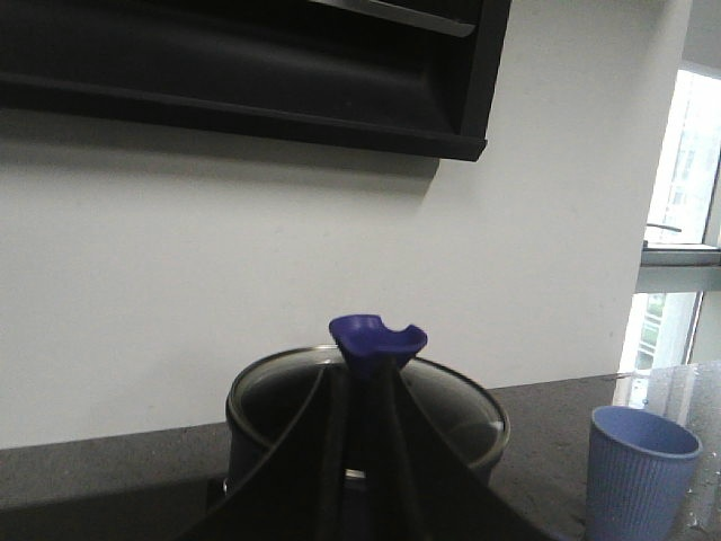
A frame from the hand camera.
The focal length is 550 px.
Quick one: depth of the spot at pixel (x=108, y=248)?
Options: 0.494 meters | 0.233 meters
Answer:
0.494 meters
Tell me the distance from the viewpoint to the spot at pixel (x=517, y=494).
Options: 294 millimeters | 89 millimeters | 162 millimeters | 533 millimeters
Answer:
533 millimeters
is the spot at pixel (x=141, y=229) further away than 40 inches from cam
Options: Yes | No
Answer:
No
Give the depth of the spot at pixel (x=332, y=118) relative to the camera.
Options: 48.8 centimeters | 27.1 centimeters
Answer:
48.8 centimeters
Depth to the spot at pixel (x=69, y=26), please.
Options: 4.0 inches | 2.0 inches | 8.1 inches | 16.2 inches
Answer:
16.2 inches
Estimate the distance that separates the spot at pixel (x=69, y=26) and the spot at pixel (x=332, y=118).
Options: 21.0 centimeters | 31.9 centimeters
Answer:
21.0 centimeters
